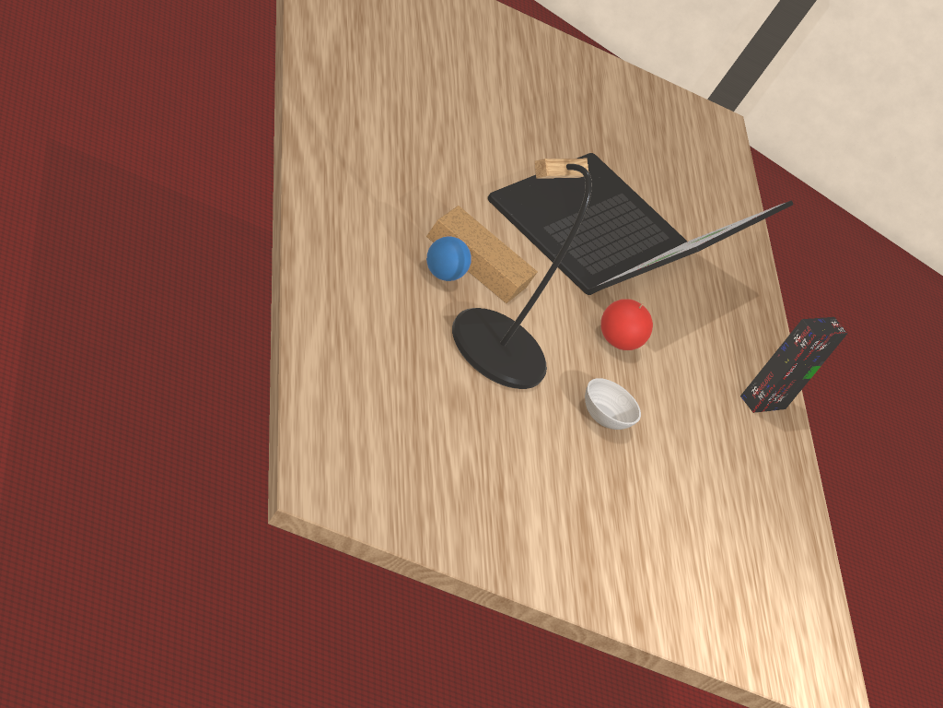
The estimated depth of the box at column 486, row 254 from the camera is 4.24 metres.
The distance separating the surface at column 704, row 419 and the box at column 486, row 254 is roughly 0.42 metres.
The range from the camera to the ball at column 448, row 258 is 4.15 metres.
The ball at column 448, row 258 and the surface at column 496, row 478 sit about 0.41 metres from each other.
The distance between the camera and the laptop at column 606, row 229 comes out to 4.53 metres.
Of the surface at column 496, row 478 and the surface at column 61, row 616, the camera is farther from the surface at column 61, row 616.
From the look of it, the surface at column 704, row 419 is 4.29 metres from the camera.
